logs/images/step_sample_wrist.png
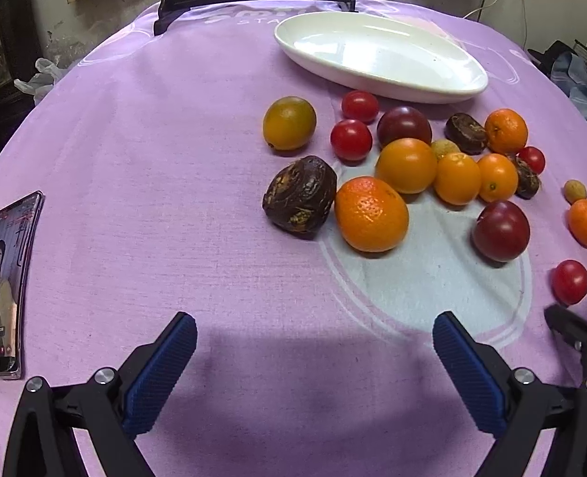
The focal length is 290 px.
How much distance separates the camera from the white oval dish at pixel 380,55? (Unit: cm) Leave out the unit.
29.7
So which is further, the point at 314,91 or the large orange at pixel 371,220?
point at 314,91
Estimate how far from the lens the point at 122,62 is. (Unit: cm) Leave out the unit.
29.7
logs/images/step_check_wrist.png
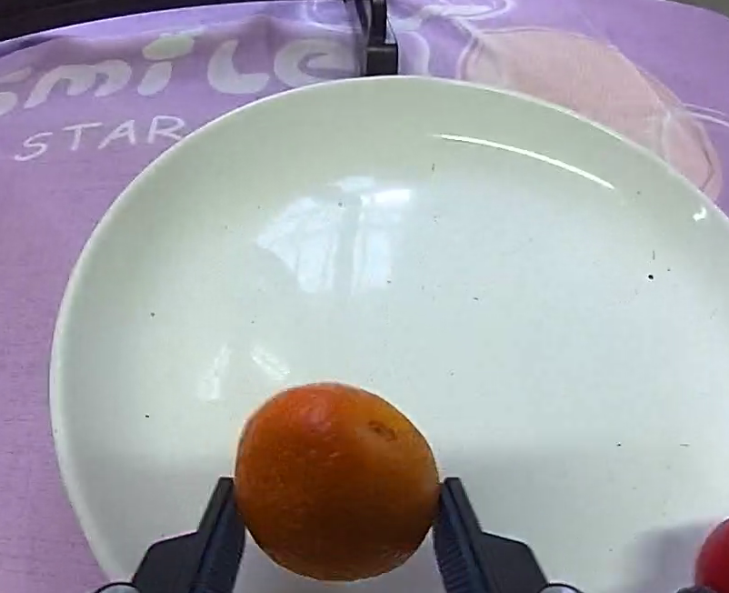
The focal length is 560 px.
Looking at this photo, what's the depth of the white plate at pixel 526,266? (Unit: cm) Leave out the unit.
21.0
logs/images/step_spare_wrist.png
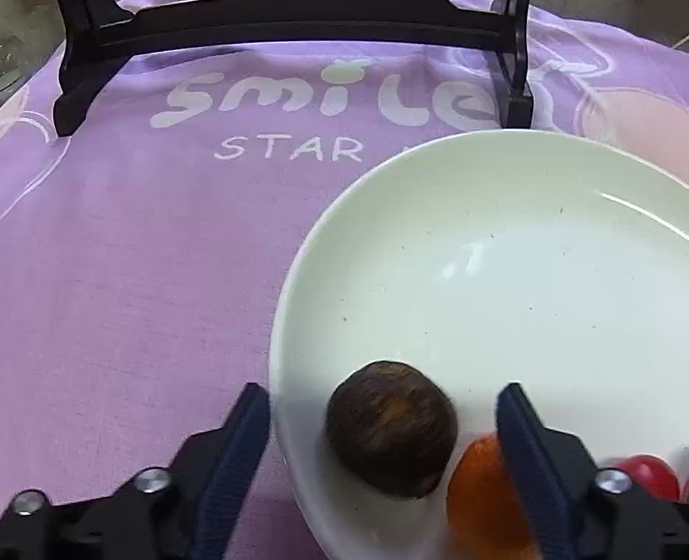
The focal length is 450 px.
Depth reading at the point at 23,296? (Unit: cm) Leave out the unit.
20.0
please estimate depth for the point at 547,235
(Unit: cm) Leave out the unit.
20.9
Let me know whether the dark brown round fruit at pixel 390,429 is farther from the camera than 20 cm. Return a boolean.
False
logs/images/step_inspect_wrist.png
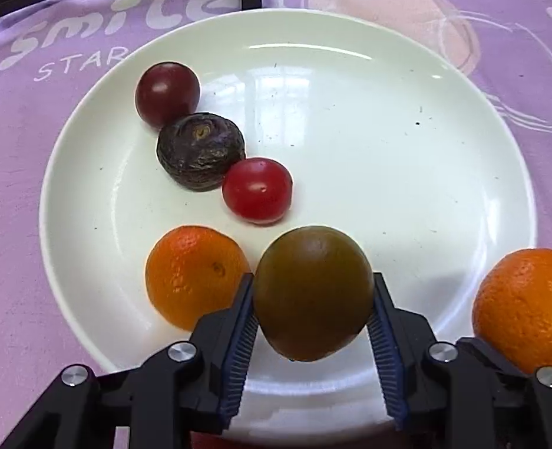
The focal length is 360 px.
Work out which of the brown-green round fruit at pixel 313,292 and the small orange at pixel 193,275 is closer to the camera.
brown-green round fruit
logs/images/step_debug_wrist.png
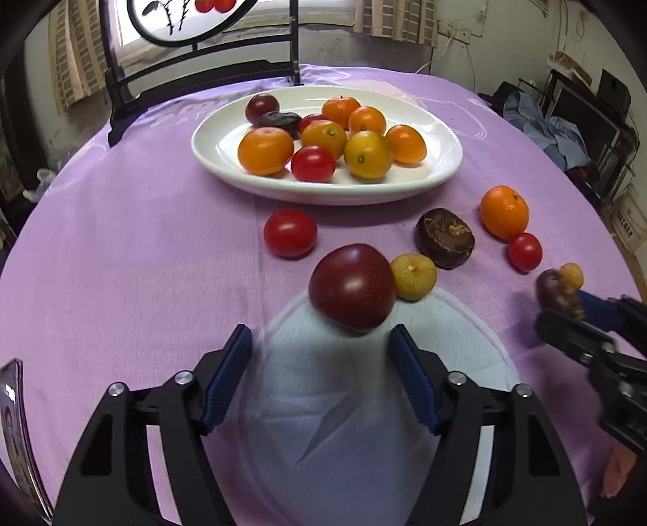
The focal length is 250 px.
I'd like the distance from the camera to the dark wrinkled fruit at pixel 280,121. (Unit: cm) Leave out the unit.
20.4
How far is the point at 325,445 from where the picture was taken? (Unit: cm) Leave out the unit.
9.2
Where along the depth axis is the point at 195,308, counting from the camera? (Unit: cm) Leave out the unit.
12.9
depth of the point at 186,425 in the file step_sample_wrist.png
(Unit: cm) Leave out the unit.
11.2
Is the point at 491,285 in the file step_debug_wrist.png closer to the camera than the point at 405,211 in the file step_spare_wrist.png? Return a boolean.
True
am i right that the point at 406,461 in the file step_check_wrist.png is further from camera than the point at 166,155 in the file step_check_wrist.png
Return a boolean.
False
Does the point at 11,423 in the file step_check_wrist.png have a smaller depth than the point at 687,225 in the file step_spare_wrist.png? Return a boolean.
True
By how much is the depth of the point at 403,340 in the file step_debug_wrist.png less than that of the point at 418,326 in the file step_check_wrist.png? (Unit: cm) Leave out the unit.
8.8
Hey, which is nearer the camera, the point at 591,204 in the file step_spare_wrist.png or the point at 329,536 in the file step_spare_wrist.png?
point at 329,536 in the file step_spare_wrist.png
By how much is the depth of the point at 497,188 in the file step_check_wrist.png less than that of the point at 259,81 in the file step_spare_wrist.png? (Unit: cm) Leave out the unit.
6.7
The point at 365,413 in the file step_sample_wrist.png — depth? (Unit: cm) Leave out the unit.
11.6
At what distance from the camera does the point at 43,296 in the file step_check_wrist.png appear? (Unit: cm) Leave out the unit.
18.6
